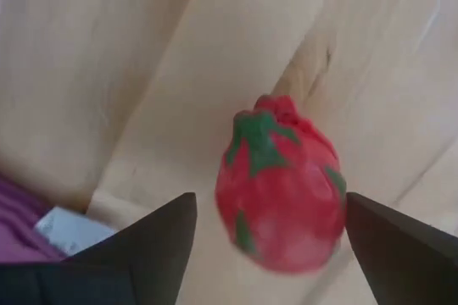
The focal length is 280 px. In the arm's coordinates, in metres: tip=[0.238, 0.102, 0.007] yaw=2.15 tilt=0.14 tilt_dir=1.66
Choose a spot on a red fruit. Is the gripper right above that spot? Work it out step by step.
Red fruit: at (281, 197)
Spot straight below the gripper: (274, 201)
Error right in the picture ≈ -0.004 m
Error up in the picture ≈ 0.016 m
Picture right, in the arm's axes = (cos(yaw), sin(yaw)) = (cos(2.15), sin(2.15)) = (-0.547, 0.837)
Picture up, in the arm's axes = (-sin(yaw), cos(yaw)) = (-0.837, -0.547)
Move = error right × picture right + error up × picture up = -0.004 × (-0.547, 0.837) + 0.016 × (-0.837, -0.547) = (-0.011, -0.012) m
Goal = tip + move = (0.238, 0.102) + (-0.011, -0.012) = (0.227, 0.090) m
Length of the move = √((-0.011)² + (-0.012)²) = 0.016 m
Lined up (within 0.02 m)? 0.016 < 0.02, so yes
